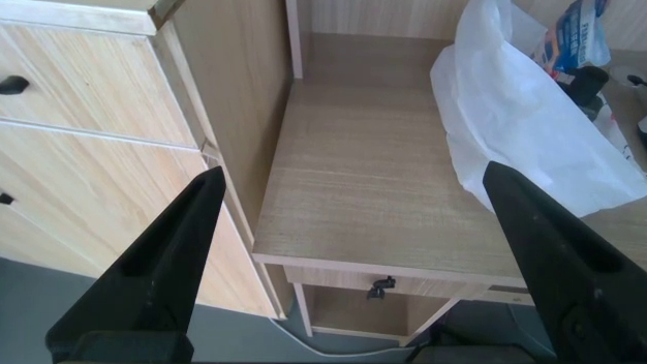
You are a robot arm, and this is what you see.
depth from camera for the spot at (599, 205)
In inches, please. 15.3 in or so.
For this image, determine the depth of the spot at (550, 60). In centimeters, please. Approximately 45.1 cm.
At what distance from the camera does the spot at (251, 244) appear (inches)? The spot at (251, 244) sits about 22.0 in away.
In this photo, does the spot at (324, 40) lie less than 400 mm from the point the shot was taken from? No
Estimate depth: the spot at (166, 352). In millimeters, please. It's about 65 mm away.
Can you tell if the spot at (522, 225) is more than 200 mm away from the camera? No
